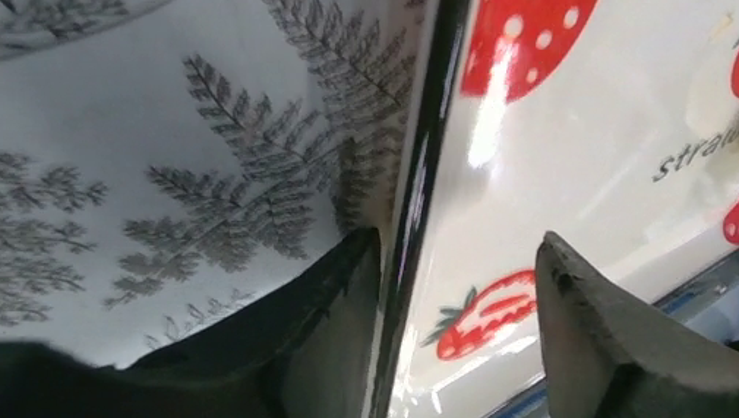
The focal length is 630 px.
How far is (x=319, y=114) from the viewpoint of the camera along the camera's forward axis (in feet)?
0.38

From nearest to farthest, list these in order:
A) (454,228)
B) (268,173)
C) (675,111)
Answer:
(268,173) → (454,228) → (675,111)

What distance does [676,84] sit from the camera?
7.13 inches

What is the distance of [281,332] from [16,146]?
1.72 inches

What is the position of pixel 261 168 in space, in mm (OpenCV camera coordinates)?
(-19, -7, 118)

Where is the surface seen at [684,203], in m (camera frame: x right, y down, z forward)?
(0.137, -0.002, 0.258)

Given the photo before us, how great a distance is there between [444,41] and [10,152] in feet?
0.23

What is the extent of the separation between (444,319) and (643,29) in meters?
0.11

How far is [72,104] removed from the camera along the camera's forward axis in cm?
9.1

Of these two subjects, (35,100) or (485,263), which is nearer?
(35,100)

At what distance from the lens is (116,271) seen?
119mm

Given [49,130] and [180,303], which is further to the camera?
[180,303]

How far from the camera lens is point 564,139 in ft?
0.56

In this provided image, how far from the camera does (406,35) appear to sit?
0.11 metres

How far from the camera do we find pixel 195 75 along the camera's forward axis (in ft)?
0.32

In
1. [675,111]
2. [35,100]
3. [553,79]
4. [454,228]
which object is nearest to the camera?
[35,100]

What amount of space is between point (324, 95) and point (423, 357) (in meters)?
0.13

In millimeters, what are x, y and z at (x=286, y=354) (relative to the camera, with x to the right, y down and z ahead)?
(-9, 17, 78)

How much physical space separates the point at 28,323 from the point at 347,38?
0.07m

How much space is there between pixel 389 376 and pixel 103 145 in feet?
0.45

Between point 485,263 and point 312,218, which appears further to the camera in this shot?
point 485,263

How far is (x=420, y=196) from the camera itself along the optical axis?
150 millimetres

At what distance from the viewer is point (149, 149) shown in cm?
10.3
